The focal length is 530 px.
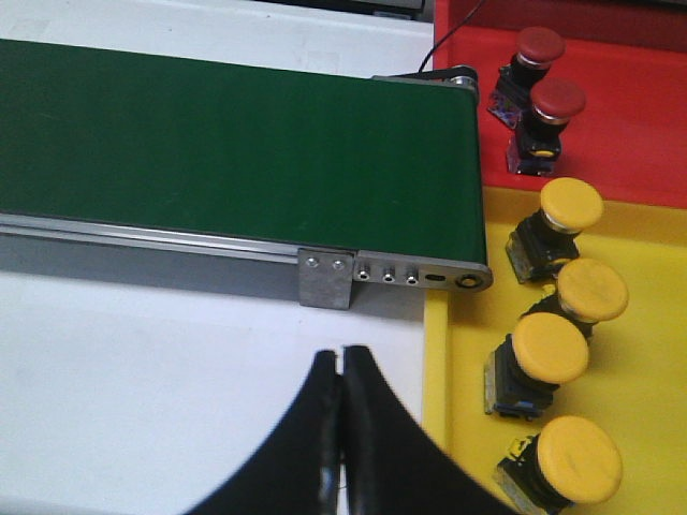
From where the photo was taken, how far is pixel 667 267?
0.394 m

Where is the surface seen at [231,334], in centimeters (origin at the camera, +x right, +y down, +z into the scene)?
(-7.1, 5.8, 34.7)

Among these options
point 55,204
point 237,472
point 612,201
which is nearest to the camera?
point 237,472

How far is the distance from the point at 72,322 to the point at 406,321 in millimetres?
219

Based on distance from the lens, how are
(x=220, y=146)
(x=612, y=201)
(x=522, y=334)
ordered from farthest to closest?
1. (x=612, y=201)
2. (x=220, y=146)
3. (x=522, y=334)

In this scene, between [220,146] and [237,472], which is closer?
[237,472]

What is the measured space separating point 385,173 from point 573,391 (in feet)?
0.597

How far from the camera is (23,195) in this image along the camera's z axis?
1.021 ft

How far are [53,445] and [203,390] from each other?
0.283ft

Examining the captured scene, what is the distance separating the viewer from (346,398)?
0.296ft

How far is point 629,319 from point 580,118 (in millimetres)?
199

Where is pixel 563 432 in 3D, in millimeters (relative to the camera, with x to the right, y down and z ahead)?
(103, 87, 247)

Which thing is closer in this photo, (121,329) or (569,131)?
(121,329)

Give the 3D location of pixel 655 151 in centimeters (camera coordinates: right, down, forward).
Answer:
(27.1, -8.0, 45.9)

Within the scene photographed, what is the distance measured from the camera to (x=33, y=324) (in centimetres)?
34.4

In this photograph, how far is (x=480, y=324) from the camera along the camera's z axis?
1.179ft

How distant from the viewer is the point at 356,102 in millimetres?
372

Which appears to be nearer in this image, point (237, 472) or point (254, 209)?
point (237, 472)

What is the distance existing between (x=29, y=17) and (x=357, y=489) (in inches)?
23.67

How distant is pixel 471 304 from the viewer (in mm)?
368

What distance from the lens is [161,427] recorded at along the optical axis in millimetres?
312

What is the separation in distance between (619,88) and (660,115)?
45 mm

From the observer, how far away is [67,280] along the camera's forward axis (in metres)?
0.363
